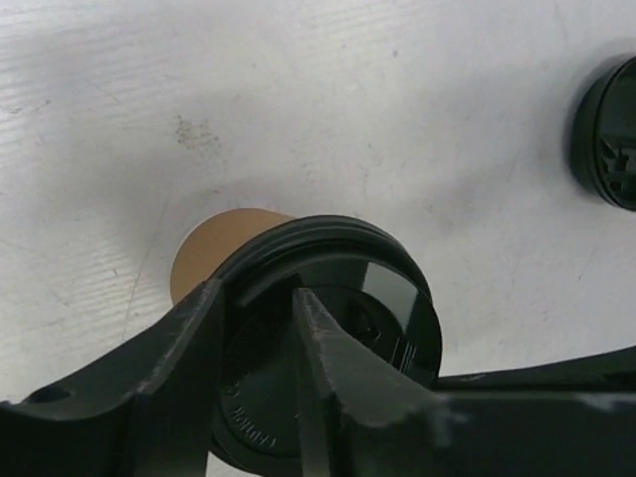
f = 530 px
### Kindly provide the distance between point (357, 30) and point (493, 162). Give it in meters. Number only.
0.112

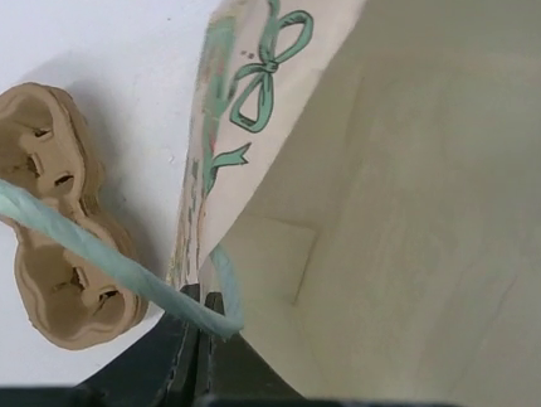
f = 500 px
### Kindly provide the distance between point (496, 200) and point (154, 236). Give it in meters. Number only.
0.275

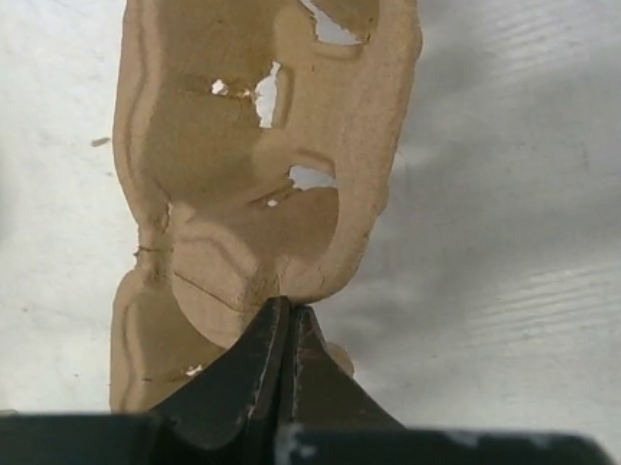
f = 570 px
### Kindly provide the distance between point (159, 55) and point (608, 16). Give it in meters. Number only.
0.155

